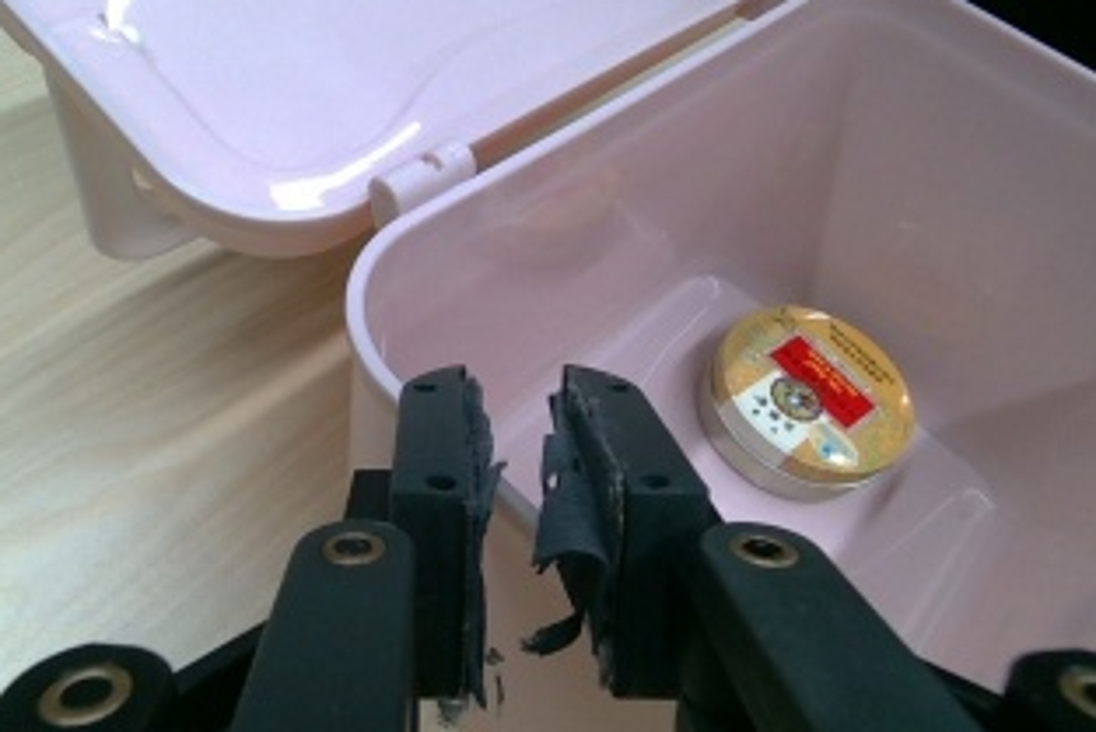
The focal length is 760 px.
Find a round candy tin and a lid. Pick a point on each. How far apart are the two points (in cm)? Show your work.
Round candy tin: at (803, 397), depth ≈ 25.9 cm
Lid: at (274, 85), depth ≈ 20.4 cm
Difference across the image ≈ 18.7 cm
Depth difference = 25.9 - 20.4 = 5.5 cm
Distance = sqrt(difference across the image^2 + depth difference^2) = sqrt(18.7^2 + 5.5^2) = 19.5 cm
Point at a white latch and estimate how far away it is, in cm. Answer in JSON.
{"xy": [407, 183], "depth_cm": 14.2}
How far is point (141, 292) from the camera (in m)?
0.273
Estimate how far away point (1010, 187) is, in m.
0.226
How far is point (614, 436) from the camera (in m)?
0.088
